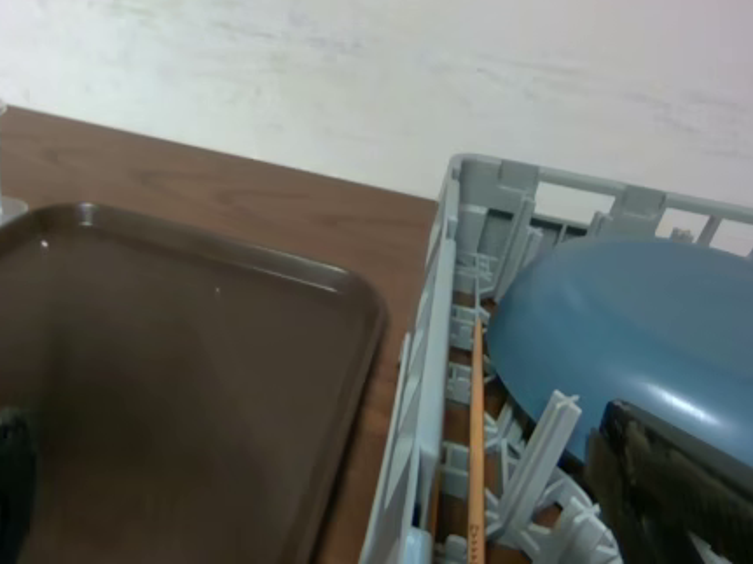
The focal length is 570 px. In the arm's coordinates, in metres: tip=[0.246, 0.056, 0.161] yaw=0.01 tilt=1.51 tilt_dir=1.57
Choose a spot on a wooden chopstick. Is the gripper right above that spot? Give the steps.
Wooden chopstick: at (477, 536)
Where the gripper would land: below the image
Gap right in the image ~ 0.086 m
Gap up in the image ~ 0.086 m
Image right, in the arm's axes = (cos(yaw), sin(yaw)) = (cos(0.01), sin(0.01)) = (1.000, 0.010)
Image up, in the arm's axes = (-sin(yaw), cos(yaw)) = (-0.010, 1.000)
Move = gap right * image right + gap up * image up = 0.086 * (1.000, 0.010) + 0.086 * (-0.010, 1.000) = (0.085, 0.087) m
New position = tip + move = (0.246, 0.056) + (0.085, 0.087) = (0.331, 0.143) m
Distance to move = sqrt(0.085**2 + 0.087**2) = 0.122 m
Lined up (within 0.02 m)? 0.122 >= 0.02, so no
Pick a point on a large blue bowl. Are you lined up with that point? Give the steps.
Large blue bowl: at (661, 325)
Where the gripper would land: below the image
Gap right in the image ~ 0.170 m
Gap up in the image ~ 0.146 m
Image right, in the arm's axes = (cos(yaw), sin(yaw)) = (cos(0.01), sin(0.01)) = (1.000, 0.010)
Image up, in the arm's axes = (-sin(yaw), cos(yaw)) = (-0.010, 1.000)
Move = gap right * image right + gap up * image up = 0.170 * (1.000, 0.010) + 0.146 * (-0.010, 1.000) = (0.169, 0.148) m
New position = tip + move = (0.246, 0.056) + (0.169, 0.148) = (0.415, 0.204) m
Distance to move = sqrt(0.169**2 + 0.148**2) = 0.225 m
Lined up (within 0.02 m)? 0.225 >= 0.02, so no
